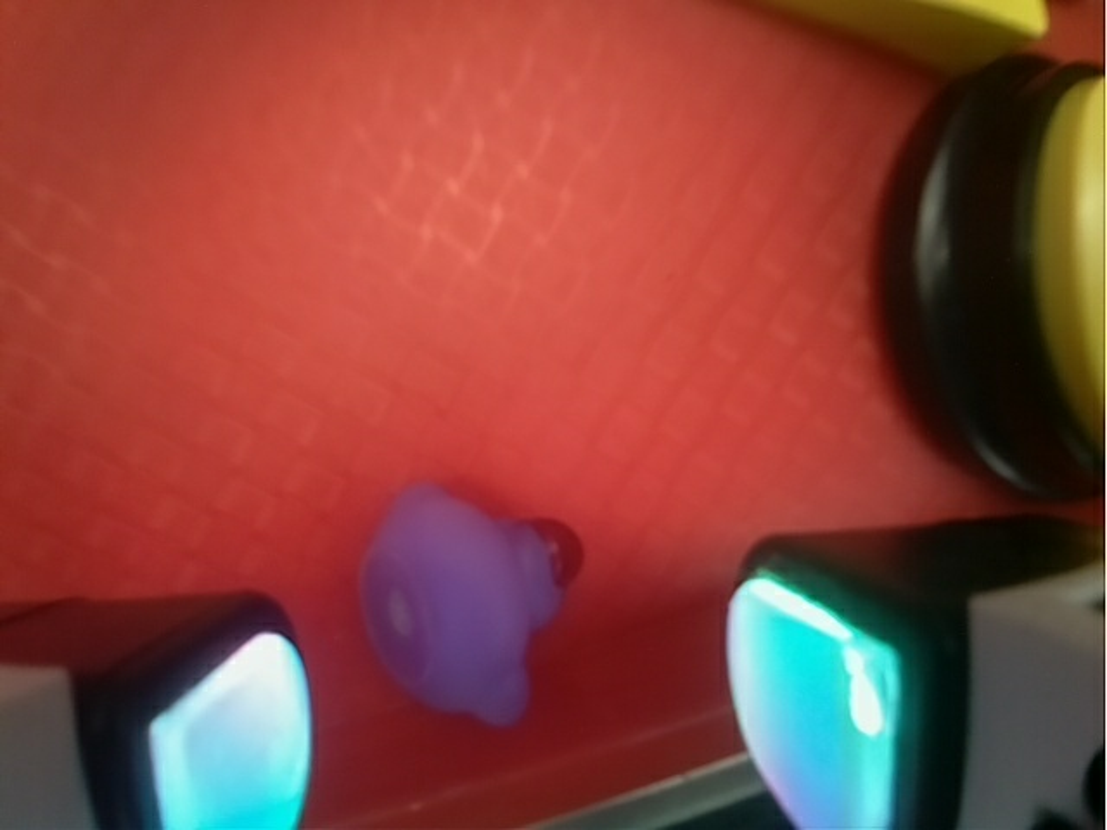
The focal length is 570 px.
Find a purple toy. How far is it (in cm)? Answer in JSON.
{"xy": [454, 599], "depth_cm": 7.4}
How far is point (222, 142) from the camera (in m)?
0.085
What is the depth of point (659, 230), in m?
0.095
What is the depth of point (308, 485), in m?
0.092
